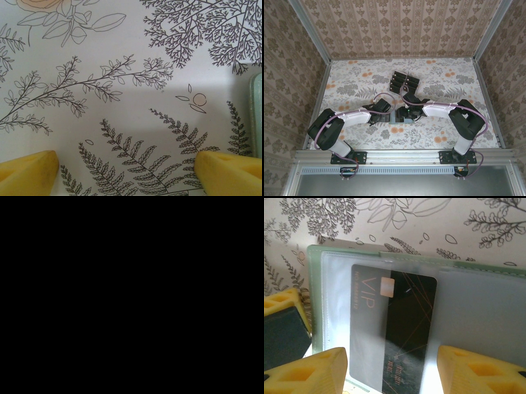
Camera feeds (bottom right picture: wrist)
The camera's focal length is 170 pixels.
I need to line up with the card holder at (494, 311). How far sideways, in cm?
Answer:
4.8 centimetres to the right, roughly.
